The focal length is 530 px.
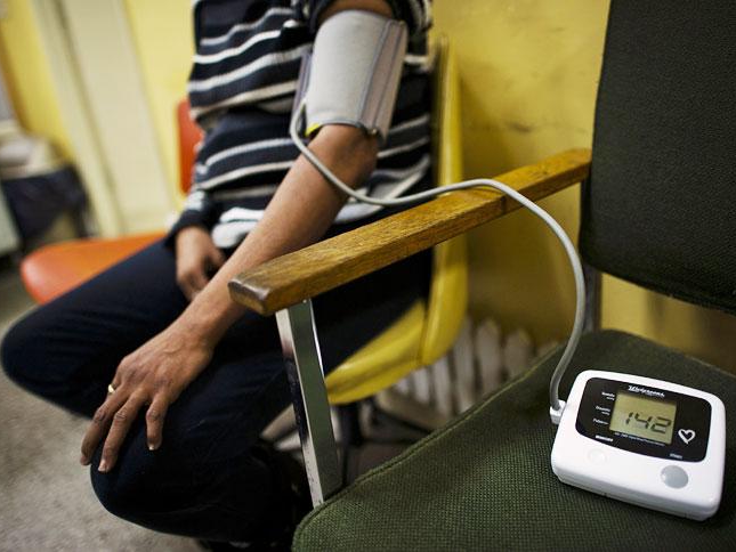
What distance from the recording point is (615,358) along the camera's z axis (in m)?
0.63

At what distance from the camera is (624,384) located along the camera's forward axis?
0.54 meters

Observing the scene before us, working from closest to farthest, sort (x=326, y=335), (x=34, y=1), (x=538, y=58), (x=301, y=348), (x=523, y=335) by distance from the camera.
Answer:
(x=301, y=348) < (x=326, y=335) < (x=538, y=58) < (x=523, y=335) < (x=34, y=1)

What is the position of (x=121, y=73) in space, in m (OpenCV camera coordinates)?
(-0.90, -0.74, 1.94)

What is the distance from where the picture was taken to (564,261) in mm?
979

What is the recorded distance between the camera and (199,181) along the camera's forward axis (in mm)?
912

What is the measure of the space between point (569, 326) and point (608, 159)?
424mm

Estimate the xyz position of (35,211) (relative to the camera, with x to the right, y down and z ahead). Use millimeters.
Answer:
(-1732, -336, 2775)

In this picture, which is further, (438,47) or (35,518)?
(35,518)

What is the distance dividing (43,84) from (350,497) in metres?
3.28

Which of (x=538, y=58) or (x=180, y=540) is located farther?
(x=180, y=540)

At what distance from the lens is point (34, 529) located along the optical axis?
112 cm

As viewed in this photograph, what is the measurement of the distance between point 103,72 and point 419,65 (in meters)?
1.68

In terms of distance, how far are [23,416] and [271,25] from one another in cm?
138

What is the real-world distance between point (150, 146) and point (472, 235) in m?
1.47

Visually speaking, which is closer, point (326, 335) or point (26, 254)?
point (326, 335)

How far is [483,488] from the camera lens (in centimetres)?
48

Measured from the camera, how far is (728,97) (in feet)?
1.84

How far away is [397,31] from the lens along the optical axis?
26.2 inches

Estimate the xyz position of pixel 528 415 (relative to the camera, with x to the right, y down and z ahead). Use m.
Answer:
(0.17, 0.15, 0.57)

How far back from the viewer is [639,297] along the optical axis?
899 mm

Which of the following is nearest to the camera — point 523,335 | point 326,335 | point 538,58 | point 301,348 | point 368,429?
point 301,348

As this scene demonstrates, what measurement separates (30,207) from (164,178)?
3.86ft
